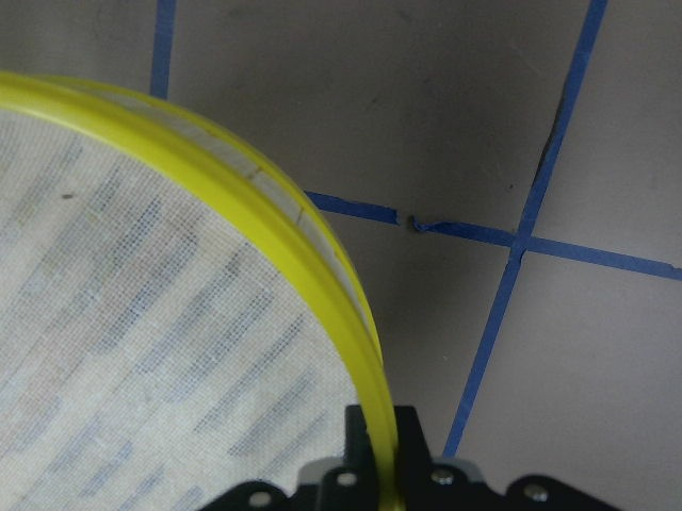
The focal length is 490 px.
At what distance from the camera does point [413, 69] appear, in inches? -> 11.3 in
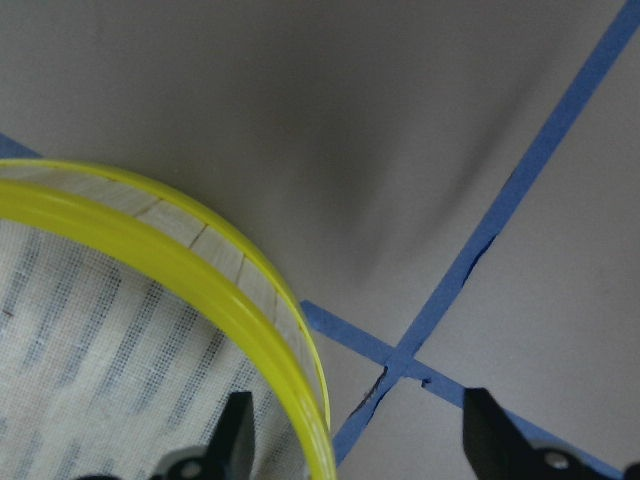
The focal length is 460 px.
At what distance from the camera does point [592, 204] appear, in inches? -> 7.4 in
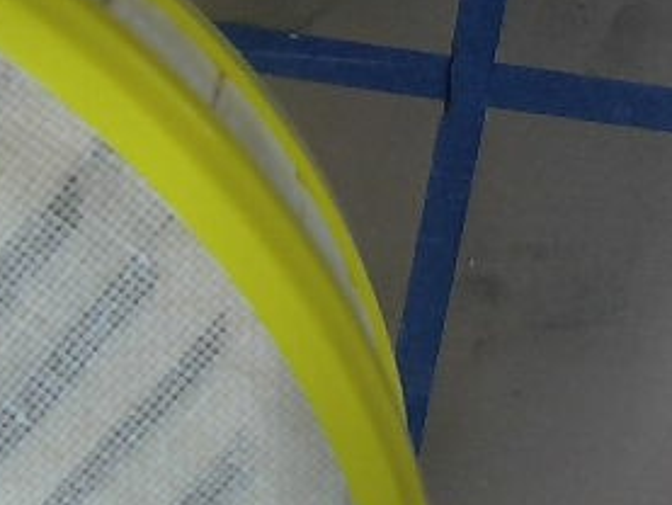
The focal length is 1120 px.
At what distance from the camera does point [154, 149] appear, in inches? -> 4.9 in
